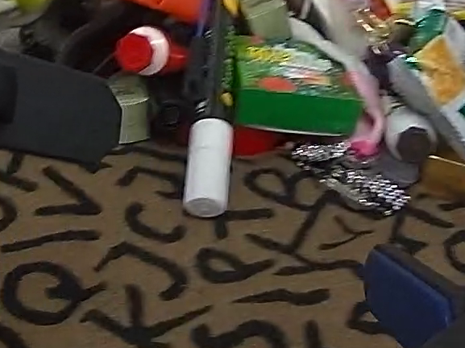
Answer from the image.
**How wide must the gripper open to fit around the green packet @ (x=290, y=87), in inches?**
2.3 inches.

